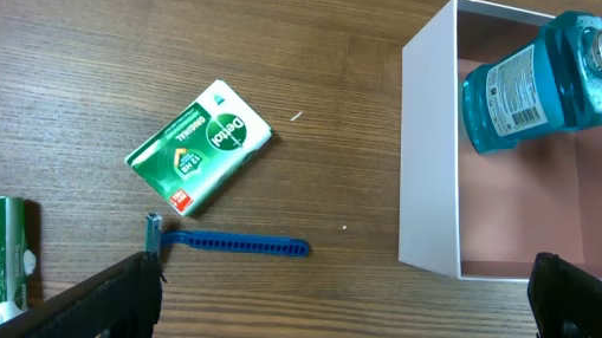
1. what sideways move puts the gripper in line with the green soap carton at (195, 153) in centimeters? A rough figure will do. Don't use digits.
Ten centimetres left.
2. How far are the gripper fingertips from the blue mouthwash bottle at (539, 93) in centimeters? A rough figure will do. Don't use digits.
Twenty-two centimetres.
3. How far does the arm still need to advance before the fingertips are even with the green soap carton at (195, 153) in centimeters? A rough figure will do. Don't use digits.
Sixteen centimetres.
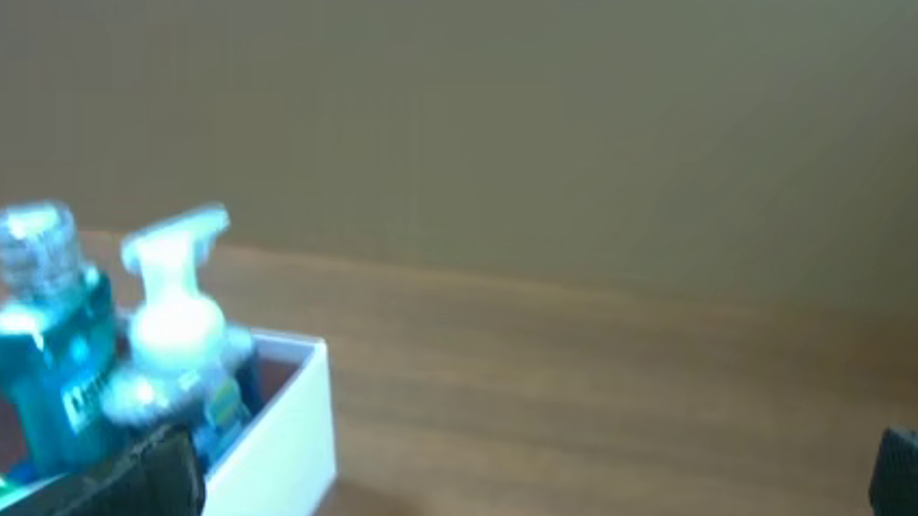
4. what sideways move puts the gripper in line with the teal bottle in centimeters? A rough figure will do. Don't use digits.
Twenty-three centimetres left.
5. How far does the arm still need to advance before the fingertips are even with the teal bottle in centimeters? A rough figure will do. Don't use digits.
Nineteen centimetres.
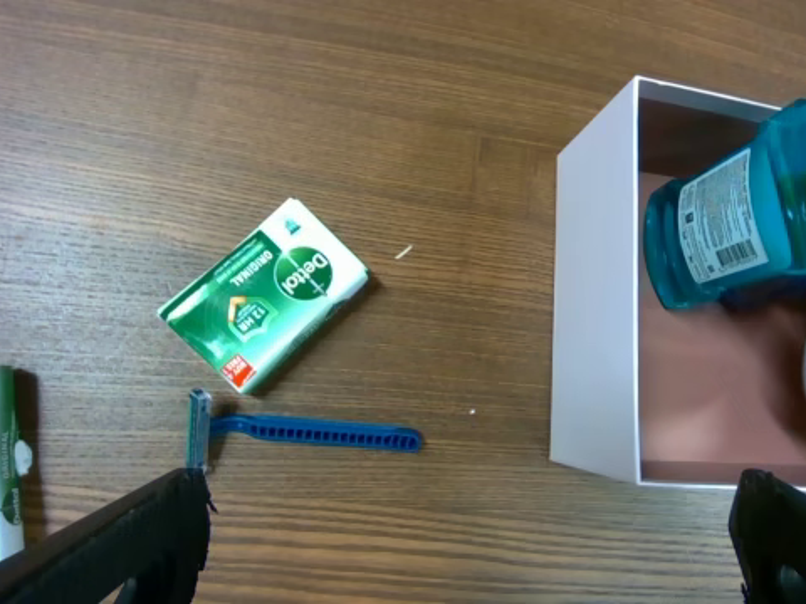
6. what sideways move puts the gripper in line with the blue mouthwash bottle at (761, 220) in centimeters? A rough figure will do. Don't use digits.
Fourteen centimetres right.
7. How far does the arm still need to advance before the fingertips are even with the blue razor in centimeters? A rough figure will do. Don't use digits.
Fifteen centimetres.
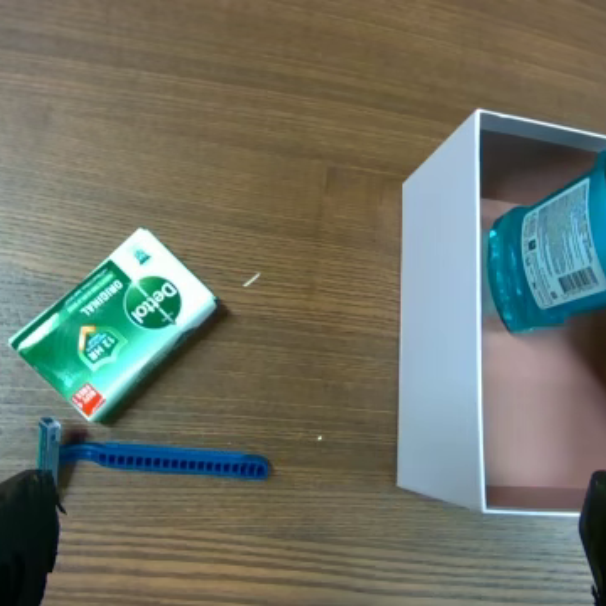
8. what sideways move puts the gripper in line with the green soap carton at (95, 344) in centimeters? A rough figure will do. Don't use digits.
Eleven centimetres left.
9. How far does the arm still need to advance before the fingertips are even with the blue mouthwash bottle at (566, 266) in centimeters? A rough figure will do. Don't use digits.
Nineteen centimetres.
